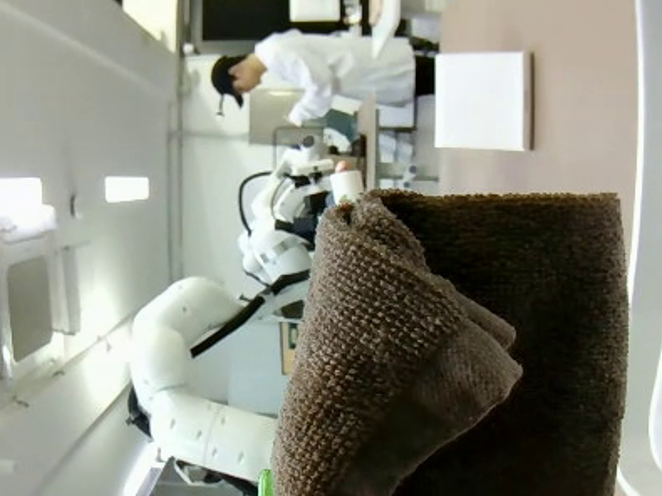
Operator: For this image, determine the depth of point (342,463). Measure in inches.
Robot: Approximately 4.2 inches.
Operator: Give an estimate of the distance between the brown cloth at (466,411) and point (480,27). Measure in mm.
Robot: Just about 799 millimeters.
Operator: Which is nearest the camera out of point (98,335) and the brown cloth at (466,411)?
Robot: The brown cloth at (466,411), it seems.
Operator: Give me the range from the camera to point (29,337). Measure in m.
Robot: Approximately 2.920 meters.
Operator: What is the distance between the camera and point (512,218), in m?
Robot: Close to 0.126 meters.
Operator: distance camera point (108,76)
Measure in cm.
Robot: Close to 414.6 centimeters.
